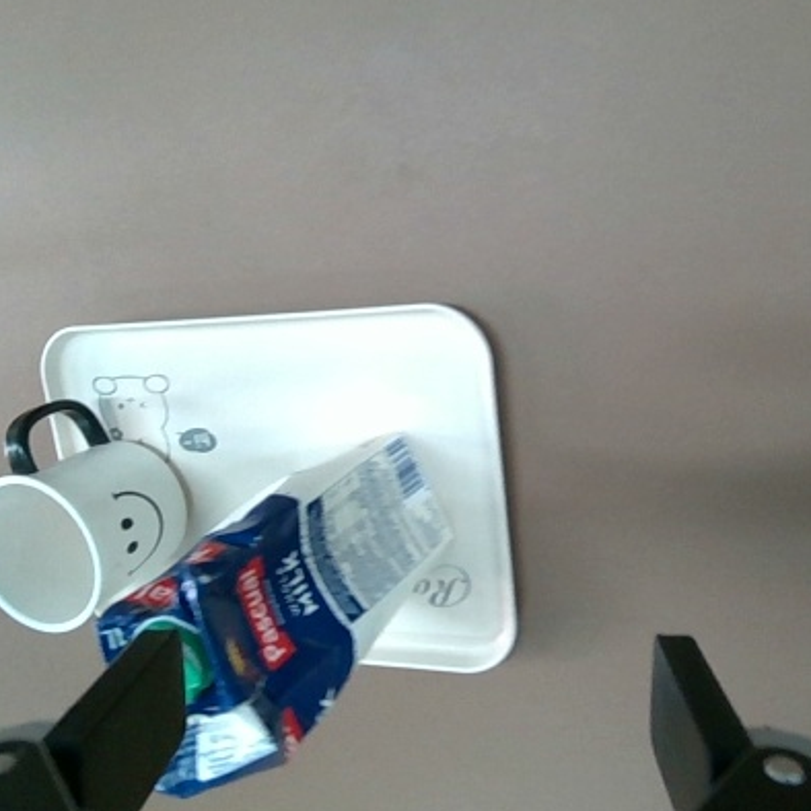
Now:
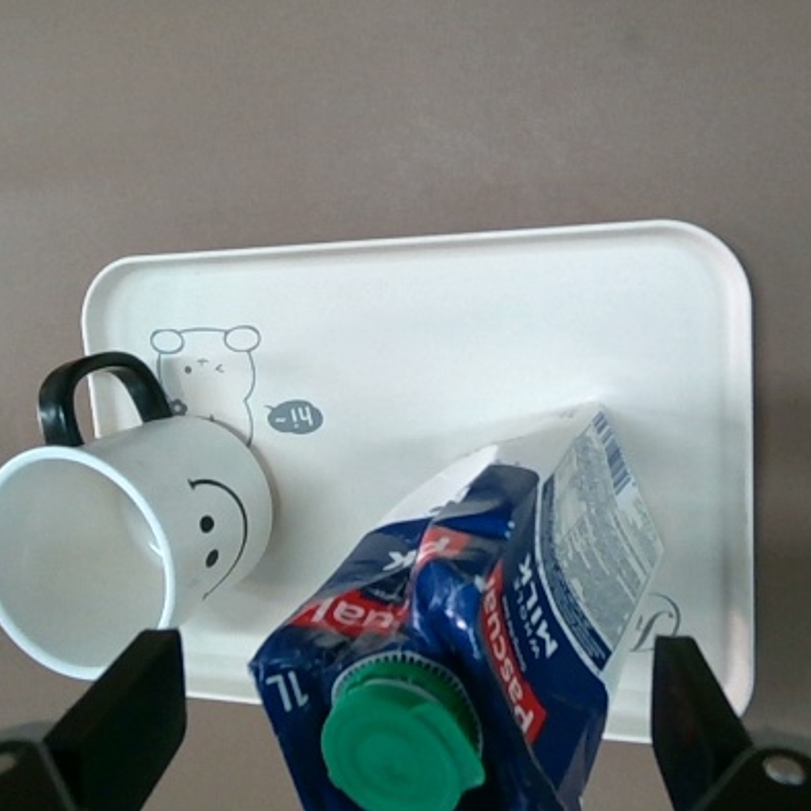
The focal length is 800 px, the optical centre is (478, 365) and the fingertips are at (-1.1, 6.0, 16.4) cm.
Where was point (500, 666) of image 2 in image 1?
[257, 622]
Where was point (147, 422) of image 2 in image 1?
[91, 447]
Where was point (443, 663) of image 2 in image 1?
[187, 622]
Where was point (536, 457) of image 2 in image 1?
[309, 485]
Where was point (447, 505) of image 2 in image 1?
[228, 526]
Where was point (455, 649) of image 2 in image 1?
[192, 614]
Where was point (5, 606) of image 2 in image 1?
out of view
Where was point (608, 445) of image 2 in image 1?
[400, 464]
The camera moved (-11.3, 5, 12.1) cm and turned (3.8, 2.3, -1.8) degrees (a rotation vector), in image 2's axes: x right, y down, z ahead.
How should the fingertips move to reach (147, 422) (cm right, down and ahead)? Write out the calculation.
In image 1: (91, 447)
Lens distortion: small
With the camera's turn undone = (91, 447) rotated by (-3.8, -2.3, 1.8) degrees = (44, 490)
Disparity in x = 44 - 147 = -103 px
Pixels from centre = 44 - 478 = -434 px
Depth = (focal length * move right - pixels from centre * move ahead) / disparity = (800 * (-11.3) - (-434) * 12.1) / (-103) = (-9040 - (-5251.4)) / (-103) = -3788.6 / (-103) = 36.8 cm
Right of the camera: about -15.4 cm
Down from the camera: about 2.7 cm
Offset = (right, down, depth) - fingertips = (-15.4, 2.7, 36.8) - (-1.1, 6.0, 16.4) = (-14.3, -3.3, 20.4) cm
If I closed now, would that point be between the fingertips? no
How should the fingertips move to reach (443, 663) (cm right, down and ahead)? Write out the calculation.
In image 1: (187, 622)
Lens distortion: small
With the camera's turn undone = (187, 622) rotated by (-3.8, -2.3, 1.8) degrees = (133, 676)
Disparity in x = 133 - 443 = -310 px
Pixels from centre = 133 - 478 = -345 px
Depth = (focal length * move right - pixels from centre * move ahead) / disparity = (800 * (-11.3) - (-345) * 12.1) / (-310) = (-9040 - (-4174.5)) / (-310) = -4865.5 / (-310) = 15.7 cm
Right of the camera = (x - centre x) * depth / focal length = (443 - 478) * 15.7 / 800 = -0.7 cm
Down from the camera = (y - centre y) * depth / focal length = (663 - 365) * 15.7 / 800 = 5.8 cm
Offset = (right, down, depth) - fingertips = (-0.7, 5.8, 15.7) - (-1.1, 6.0, 16.4) = (0.4, -0.2, -0.7) cm
If I closed now, would that point be between the fingertips? yes
